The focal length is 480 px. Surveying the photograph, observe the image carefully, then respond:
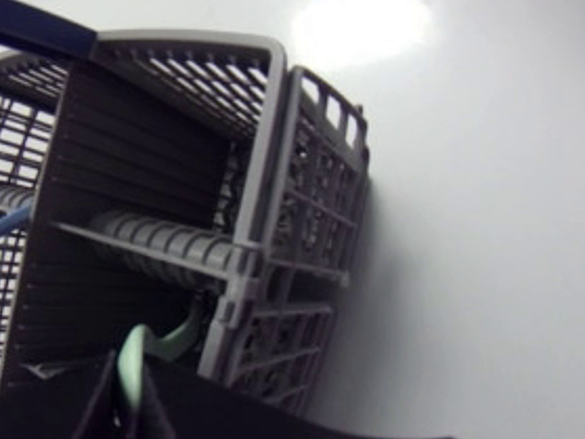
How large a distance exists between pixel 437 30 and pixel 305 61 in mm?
72

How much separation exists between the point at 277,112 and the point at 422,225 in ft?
0.39

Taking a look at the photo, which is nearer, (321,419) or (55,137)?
(55,137)

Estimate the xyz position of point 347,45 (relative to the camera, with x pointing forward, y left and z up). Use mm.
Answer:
(232, -32, 87)

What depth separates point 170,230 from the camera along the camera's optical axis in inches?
5.67

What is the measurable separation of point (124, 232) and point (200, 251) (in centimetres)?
3.5

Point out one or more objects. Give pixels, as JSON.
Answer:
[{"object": "green handle", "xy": [135, 349]}]

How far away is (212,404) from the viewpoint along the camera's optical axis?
0.220 feet

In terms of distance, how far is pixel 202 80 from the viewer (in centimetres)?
14.9

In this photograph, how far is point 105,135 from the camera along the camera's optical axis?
6.02 inches

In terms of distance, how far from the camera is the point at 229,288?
10.5 centimetres

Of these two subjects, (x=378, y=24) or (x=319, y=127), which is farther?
(x=378, y=24)

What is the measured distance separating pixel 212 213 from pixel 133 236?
0.08m

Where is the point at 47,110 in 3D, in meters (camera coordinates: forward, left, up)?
(0.200, 0.113, 0.054)

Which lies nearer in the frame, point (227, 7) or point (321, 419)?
point (321, 419)

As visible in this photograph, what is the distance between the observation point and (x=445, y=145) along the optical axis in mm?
209

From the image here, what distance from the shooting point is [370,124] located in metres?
0.22

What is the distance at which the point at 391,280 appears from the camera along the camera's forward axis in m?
0.21
